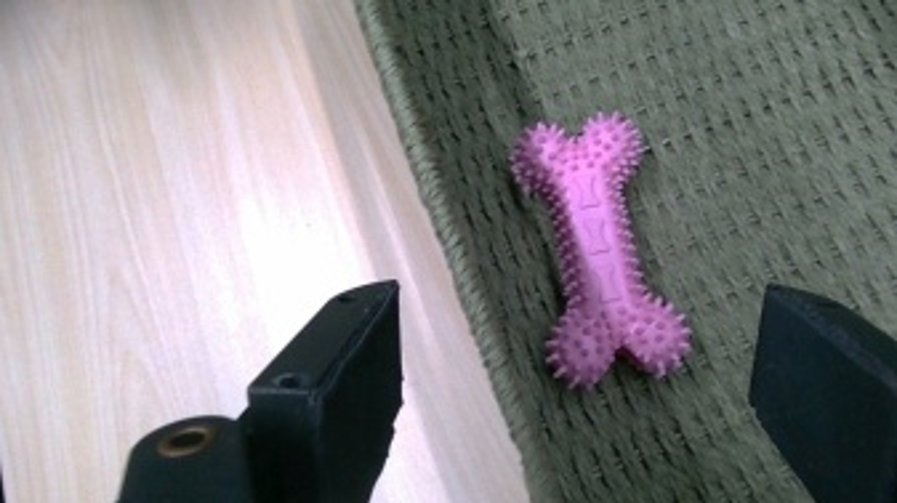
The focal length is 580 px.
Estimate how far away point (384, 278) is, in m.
0.28
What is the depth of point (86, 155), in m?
0.31
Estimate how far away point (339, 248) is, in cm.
28.3
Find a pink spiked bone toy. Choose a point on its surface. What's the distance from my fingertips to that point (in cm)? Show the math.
Where the fingertips would meet: pixel (566, 310), depth ~ 11.2 cm
Pink spiked bone toy: pixel (573, 168), depth ~ 24.7 cm
Forward = object depth - fingertip depth = 24.7 - 11.2 = 13.5 cm
Right of the fingertips ~ 1.4 cm
Down from the fingertips ~ -5.2 cm
Straight-line distance = sqrt(forward**2 + right**2 + down**2) = sqrt(13.5**2 + 1.4**2 + (-5.2)**2) = 14.5 cm
